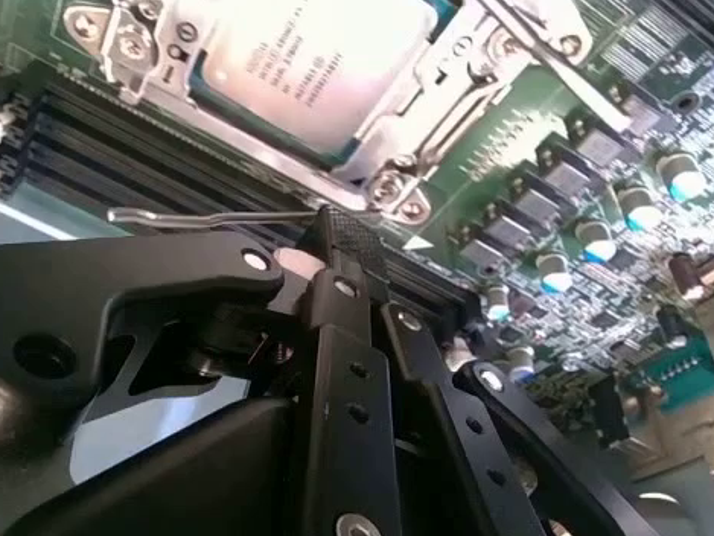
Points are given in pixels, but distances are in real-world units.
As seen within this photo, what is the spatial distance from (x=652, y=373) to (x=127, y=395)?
176 millimetres

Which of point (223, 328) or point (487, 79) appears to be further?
point (487, 79)

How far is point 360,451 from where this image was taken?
0.076m

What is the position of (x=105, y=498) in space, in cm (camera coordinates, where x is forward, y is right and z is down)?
(6.0, -2.6, 2.4)

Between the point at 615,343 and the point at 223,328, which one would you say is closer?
the point at 223,328

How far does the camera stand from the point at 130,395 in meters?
0.095

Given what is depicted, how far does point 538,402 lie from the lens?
227mm

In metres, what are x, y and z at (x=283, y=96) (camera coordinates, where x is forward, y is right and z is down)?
(0.137, -0.017, -0.039)

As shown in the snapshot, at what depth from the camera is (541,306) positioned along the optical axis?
0.627ft

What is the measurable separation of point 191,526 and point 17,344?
28 mm

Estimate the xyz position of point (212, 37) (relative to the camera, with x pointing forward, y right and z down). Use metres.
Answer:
(0.129, -0.031, -0.050)

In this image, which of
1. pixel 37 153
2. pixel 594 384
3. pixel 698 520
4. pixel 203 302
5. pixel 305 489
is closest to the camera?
pixel 305 489

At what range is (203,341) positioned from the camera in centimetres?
10.4

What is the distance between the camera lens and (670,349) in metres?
0.199

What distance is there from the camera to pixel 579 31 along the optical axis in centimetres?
12.9

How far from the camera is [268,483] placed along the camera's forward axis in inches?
2.86

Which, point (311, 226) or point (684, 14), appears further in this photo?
point (311, 226)

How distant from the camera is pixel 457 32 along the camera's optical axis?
126 mm

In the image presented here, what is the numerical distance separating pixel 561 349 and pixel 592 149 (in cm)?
8.4

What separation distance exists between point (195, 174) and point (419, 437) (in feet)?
0.330

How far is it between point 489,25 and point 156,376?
95 mm

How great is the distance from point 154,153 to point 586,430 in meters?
0.178

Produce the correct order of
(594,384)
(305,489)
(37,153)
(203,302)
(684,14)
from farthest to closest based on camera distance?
1. (594,384)
2. (37,153)
3. (684,14)
4. (203,302)
5. (305,489)
